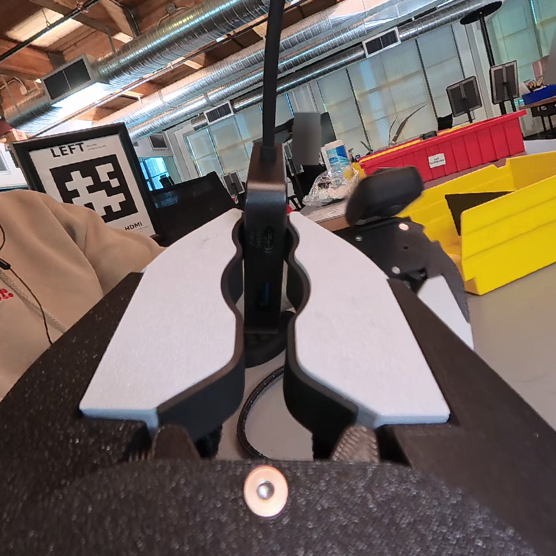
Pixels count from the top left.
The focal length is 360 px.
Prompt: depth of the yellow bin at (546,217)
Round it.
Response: Roughly 16 inches from the viewpoint.

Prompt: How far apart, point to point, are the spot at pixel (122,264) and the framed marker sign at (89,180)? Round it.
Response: Looks like 17 inches.

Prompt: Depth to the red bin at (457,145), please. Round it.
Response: I'd estimate 37 inches.

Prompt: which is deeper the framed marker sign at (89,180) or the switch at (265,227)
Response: the framed marker sign

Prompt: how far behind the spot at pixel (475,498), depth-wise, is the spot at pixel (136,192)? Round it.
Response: 32 inches more distance.

